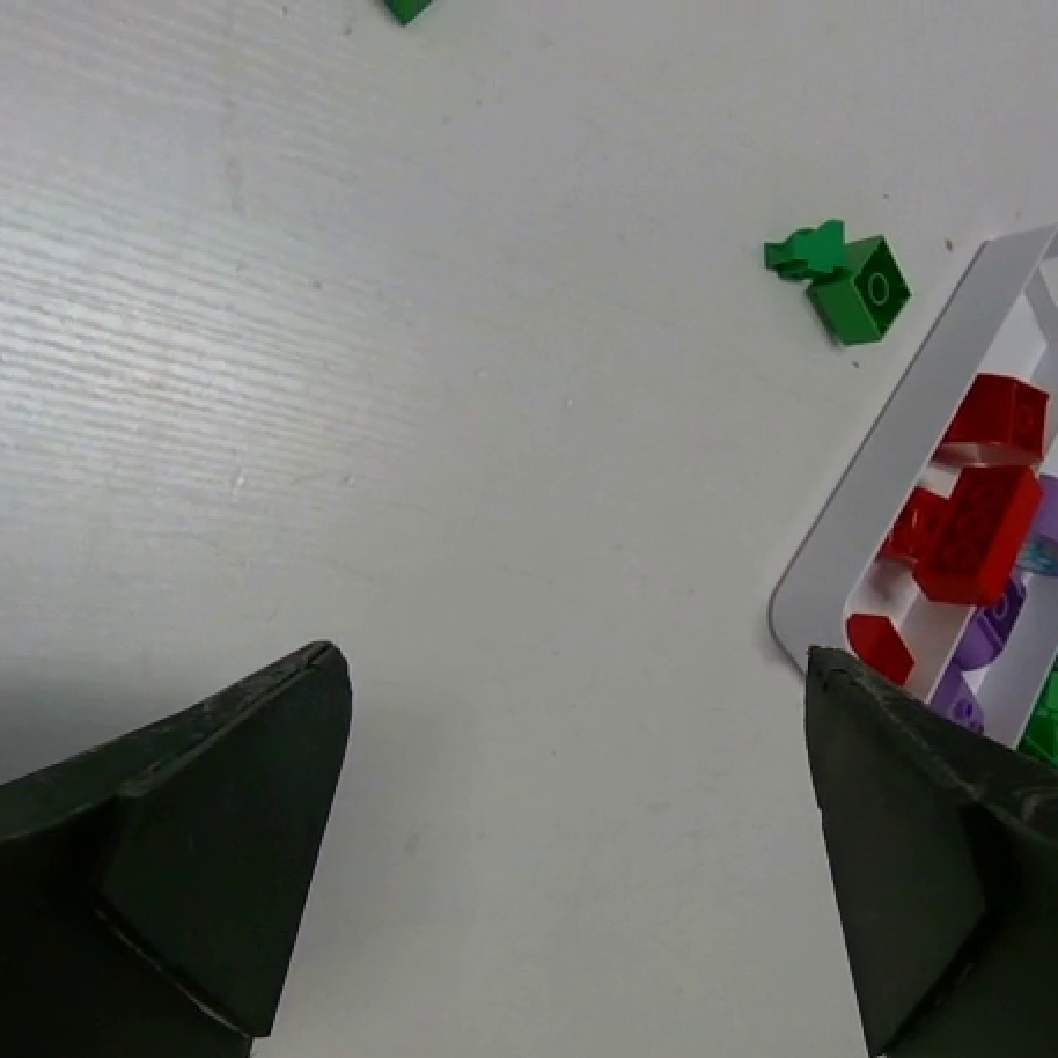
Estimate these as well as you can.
To place the white tray at (x=892, y=461) at the green lego at (x=857, y=302), would a person move it down or up in the picture?
Up
In terms of width, is the green lego at (x=857, y=302) smaller than 3 cm? (yes/no)
No
